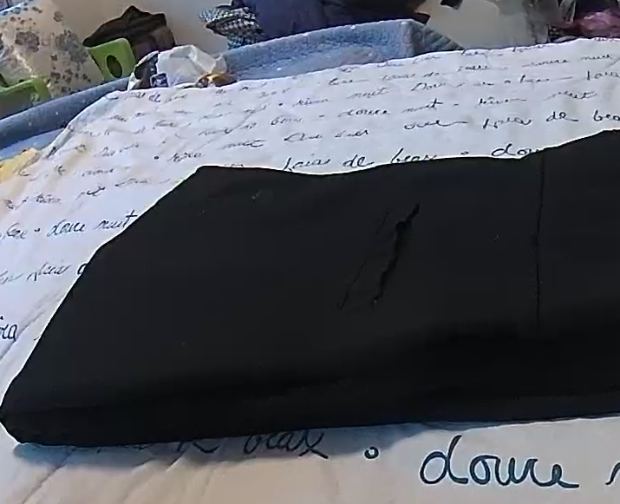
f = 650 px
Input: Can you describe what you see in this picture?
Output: A folded piece of black fabric lies on a white bedspread printed with dark cursive writing, with a blue edge and assorted cloth and other items in the background.
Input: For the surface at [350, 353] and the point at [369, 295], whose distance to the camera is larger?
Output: The point at [369, 295].
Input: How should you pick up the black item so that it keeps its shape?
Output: Slide a finger under an edge and lift it gently with support from below, so the folds don't come undone.
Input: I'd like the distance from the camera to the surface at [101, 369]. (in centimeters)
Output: Approx. 24.0 centimetres.
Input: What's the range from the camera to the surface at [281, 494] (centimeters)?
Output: Approx. 19.7 centimetres.
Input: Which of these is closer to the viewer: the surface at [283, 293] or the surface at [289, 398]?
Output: The surface at [289, 398].
